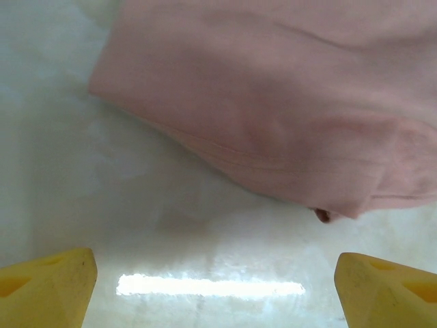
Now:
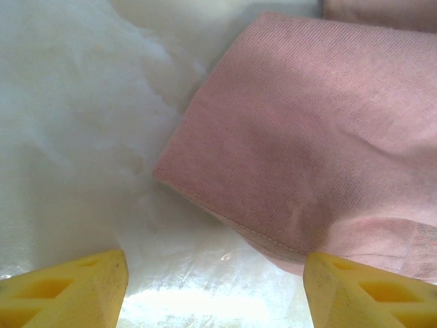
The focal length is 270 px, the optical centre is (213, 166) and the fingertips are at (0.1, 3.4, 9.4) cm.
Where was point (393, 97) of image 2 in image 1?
out of view
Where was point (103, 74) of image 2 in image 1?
[32, 4]
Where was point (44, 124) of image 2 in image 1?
out of view
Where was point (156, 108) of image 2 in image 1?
[92, 34]
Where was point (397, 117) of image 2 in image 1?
[350, 6]
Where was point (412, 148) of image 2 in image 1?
[374, 39]
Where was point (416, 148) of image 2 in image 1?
[379, 39]
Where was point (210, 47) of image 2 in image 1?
out of view
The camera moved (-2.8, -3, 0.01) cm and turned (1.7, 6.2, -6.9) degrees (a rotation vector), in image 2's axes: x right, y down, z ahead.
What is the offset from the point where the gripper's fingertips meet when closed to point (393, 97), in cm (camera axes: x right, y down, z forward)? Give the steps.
Same point in image 1: out of view, so can't triangulate
Depth ≈ 10.2 cm
Right of the camera = (x - centre x) * depth / focal length = (393 - 213) * 10.2 / 270 = 6.8 cm
Down from the camera = (y - centre y) * depth / focal length = (97 - 166) * 10.2 / 270 = -2.6 cm
From the fingertips = (right, down, depth) - fingertips = (6.8, -2.6, 10.2) - (0.1, 3.4, 9.4) = (6.7, -6.0, 0.8) cm
Between the fingers? no
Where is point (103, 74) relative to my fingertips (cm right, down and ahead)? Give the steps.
Same point in image 1: (32, 4)
Lens distortion: small
Corrected for the turn = (32, 4) rotated by (-1.7, -6.2, 6.9) degrees = (13, -21)
Disparity in y = -21 - 74 = -95 px
Pixels from centre = -21 - 166 = -187 px
Depth = (focal length * move down - pixels from centre * move ahead) / disparity = (270 * (-3) - (-187) * 0.01) / (-95) = (-810 - (-1.87)) / (-95) = -808.13 / (-95) = 8.5 cm
Right of the camera = (x - centre x) * depth / focal length = (103 - 213) * 8.5 / 270 = -3.5 cm
Down from the camera = (y - centre y) * depth / focal length = (74 - 166) * 8.5 / 270 = -2.9 cm
From the fingertips = (right, down, depth) - fingertips = (-3.5, -2.9, 8.5) - (0.1, 3.4, 9.4) = (-3.6, -6.3, -0.9) cm
Between the fingers? no
